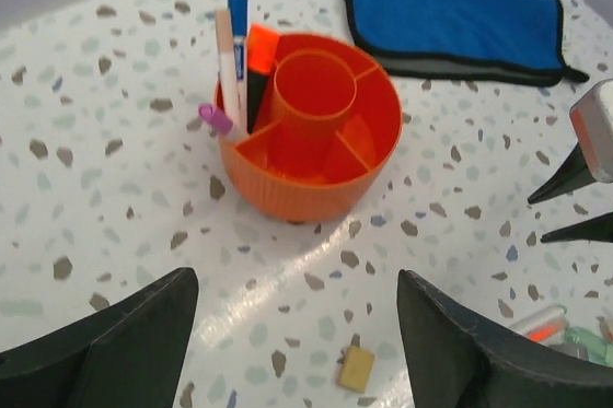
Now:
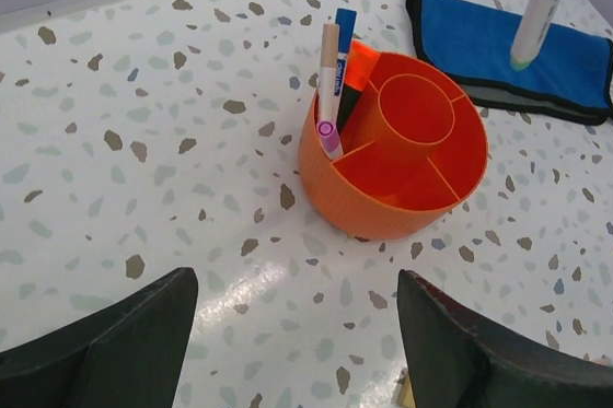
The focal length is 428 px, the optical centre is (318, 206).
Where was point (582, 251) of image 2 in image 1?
[537, 215]
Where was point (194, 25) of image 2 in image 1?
[118, 30]
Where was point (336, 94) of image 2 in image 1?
[240, 79]
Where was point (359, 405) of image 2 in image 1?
[296, 387]
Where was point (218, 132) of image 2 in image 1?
[145, 131]
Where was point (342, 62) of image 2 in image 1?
[239, 47]
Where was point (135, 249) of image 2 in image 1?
[62, 252]
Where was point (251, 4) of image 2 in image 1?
[176, 4]
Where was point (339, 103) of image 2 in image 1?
[247, 88]
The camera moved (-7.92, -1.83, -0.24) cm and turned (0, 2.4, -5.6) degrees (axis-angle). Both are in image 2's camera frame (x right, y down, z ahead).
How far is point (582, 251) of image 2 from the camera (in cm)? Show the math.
Match in image 1: (537, 215)
Lens distortion: small
Corrected for the turn = (537, 215) rotated by (0, -2.4, 5.6) degrees = (513, 235)
Disparity in x = 513 − 582 = -69 px
Pixels from centre = 513 − 318 = 195 px
Depth = (focal length × move right − pixels from centre × move ahead) / disparity = (428 × (-7.92) − 195 × (-0.24)) / (-69) = (-3389.76 − (-46.8)) / (-69) = -3342.96 / (-69) = 48.4 cm
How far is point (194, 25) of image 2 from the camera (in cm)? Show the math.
Match in image 1: (118, 30)
Lens distortion: small
Corrected for the turn = (118, 30) rotated by (0, -2.4, 5.6) degrees = (114, 7)
Disparity in x = 114 − 194 = -80 px
Pixels from centre = 114 − 318 = -204 px
Depth = (focal length × move right − pixels from centre × move ahead) / disparity = (428 × (-7.92) − (-204) × (-0.24)) / (-80) = (-3389.76 − 48.96) / (-80) = -3438.72 / (-80) = 43.0 cm
